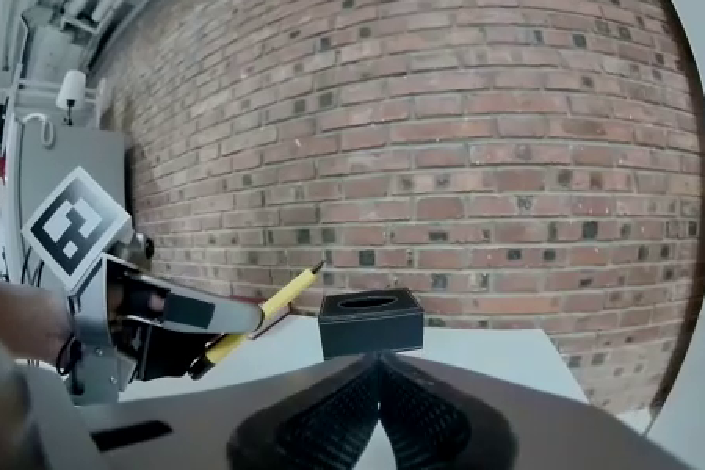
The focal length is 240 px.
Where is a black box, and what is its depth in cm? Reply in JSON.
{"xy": [375, 320], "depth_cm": 42.2}
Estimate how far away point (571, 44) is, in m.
0.385
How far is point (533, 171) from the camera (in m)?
0.457
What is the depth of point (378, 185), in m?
0.541
